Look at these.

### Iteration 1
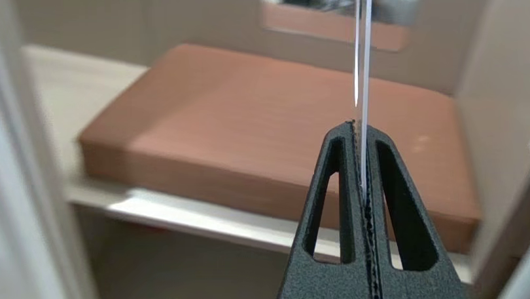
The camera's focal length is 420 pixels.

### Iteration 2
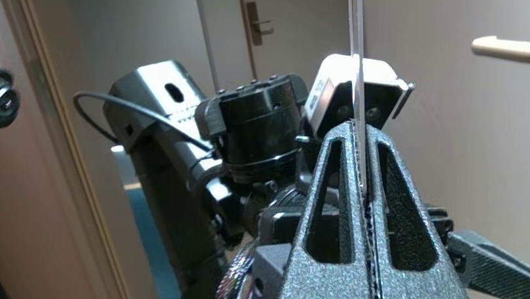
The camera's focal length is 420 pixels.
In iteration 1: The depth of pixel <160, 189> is 29.2 inches.
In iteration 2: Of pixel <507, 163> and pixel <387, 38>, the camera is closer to pixel <507, 163>.
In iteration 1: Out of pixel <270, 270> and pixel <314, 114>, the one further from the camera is pixel <270, 270>.
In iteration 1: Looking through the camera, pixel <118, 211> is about 28.4 inches away.
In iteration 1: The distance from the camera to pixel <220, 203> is 28.6 inches.
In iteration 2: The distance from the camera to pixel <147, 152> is 18.7 inches.
